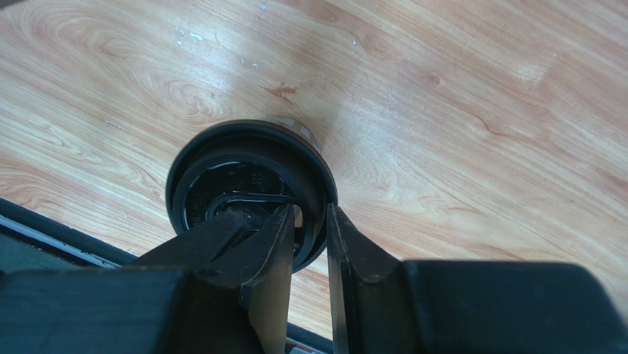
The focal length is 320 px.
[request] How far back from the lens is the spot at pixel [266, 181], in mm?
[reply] 145 mm.
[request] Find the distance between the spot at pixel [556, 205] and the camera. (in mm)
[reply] 257 mm.
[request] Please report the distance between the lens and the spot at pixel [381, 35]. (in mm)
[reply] 223 mm.
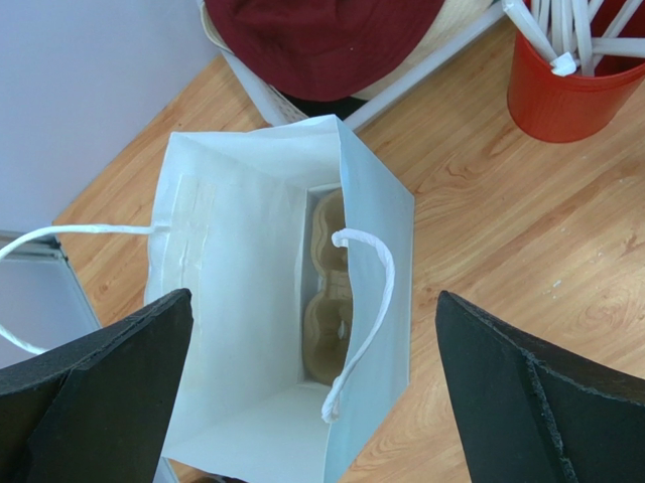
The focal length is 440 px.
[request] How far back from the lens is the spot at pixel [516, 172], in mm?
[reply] 457 mm.
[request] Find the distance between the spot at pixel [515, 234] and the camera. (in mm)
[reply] 453 mm.
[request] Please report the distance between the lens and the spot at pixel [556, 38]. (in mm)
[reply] 352 mm.
